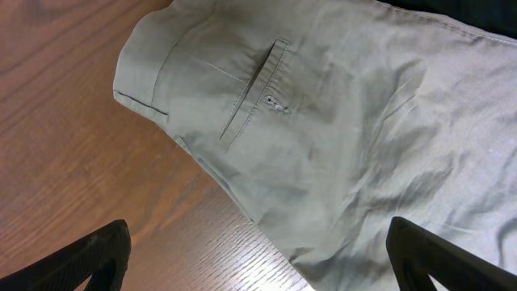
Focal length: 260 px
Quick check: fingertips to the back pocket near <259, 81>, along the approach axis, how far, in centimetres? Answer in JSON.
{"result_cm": 14.7}
